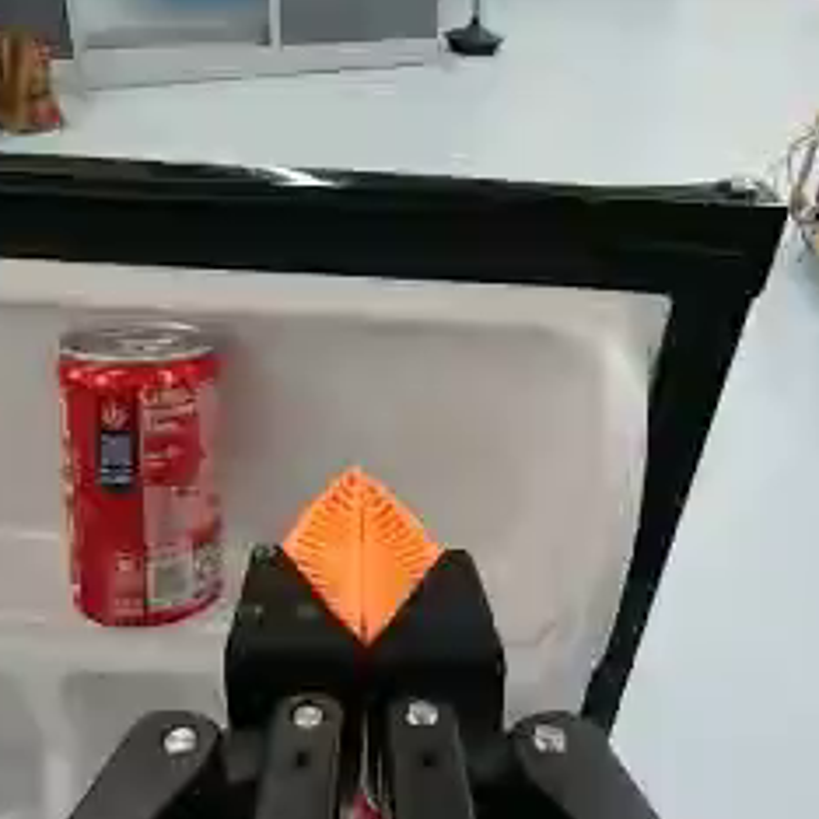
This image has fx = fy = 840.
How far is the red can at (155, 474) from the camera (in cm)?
28.6
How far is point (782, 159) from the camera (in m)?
3.022
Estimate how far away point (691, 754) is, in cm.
102.3
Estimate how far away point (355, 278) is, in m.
0.301
